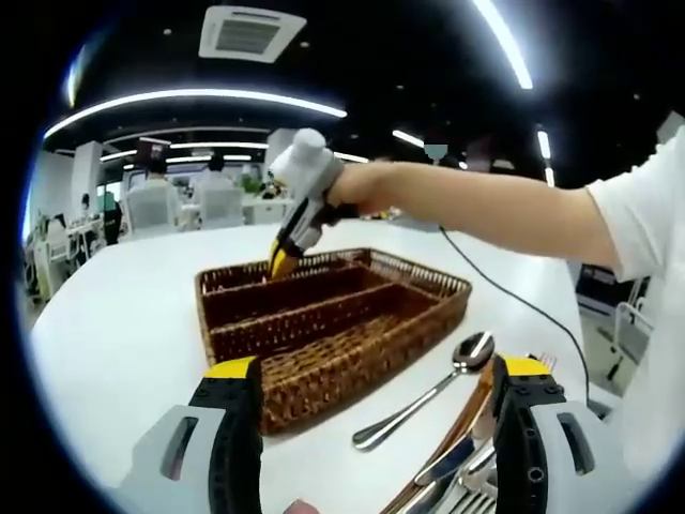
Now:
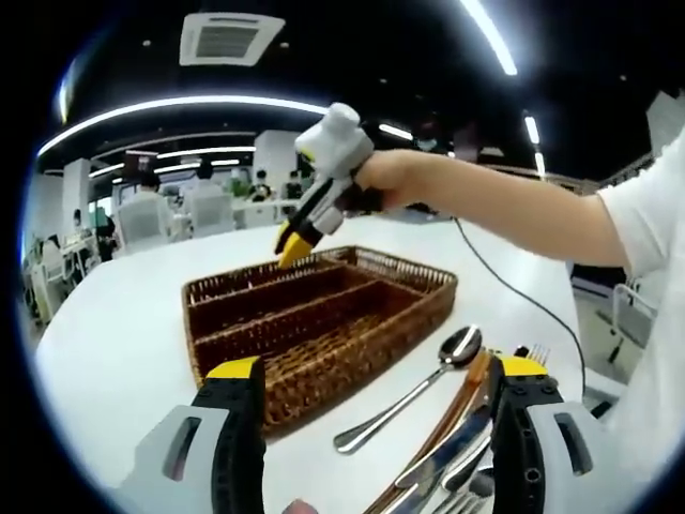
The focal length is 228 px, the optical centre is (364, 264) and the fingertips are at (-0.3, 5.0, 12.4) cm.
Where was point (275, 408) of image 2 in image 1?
[295, 403]
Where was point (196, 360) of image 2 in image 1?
[212, 350]
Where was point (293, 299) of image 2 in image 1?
[311, 296]
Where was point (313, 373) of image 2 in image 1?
[337, 368]
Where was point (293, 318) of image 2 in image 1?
[313, 315]
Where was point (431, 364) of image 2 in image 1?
[447, 367]
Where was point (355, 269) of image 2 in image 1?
[372, 270]
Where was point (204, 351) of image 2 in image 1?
[220, 342]
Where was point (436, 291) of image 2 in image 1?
[450, 297]
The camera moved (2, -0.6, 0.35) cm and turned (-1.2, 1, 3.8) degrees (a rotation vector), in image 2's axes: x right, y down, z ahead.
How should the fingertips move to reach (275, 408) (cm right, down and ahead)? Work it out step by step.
Match in image 1: (295, 403)
Lens distortion: too large to triangulate
Depth ≈ 13.0 cm
Right of the camera ≈ -6.4 cm
Down from the camera ≈ 10.3 cm
From the fingertips = (right, down, depth) - fingertips = (-6.4, 10.3, 13.0) - (-0.3, 5.0, 12.4) = (-6.1, 5.3, 0.6) cm
Would closing now pinch that exact spot? no
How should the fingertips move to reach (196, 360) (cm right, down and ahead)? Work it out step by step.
Match in image 1: (212, 350)
Lens distortion: too large to triangulate
Depth ≈ 13.2 cm
Right of the camera ≈ -13.4 cm
Down from the camera ≈ 7.6 cm
From the fingertips = (right, down, depth) - fingertips = (-13.4, 7.6, 13.2) - (-0.3, 5.0, 12.4) = (-13.1, 2.6, 0.8) cm
Would closing now pinch that exact spot? no
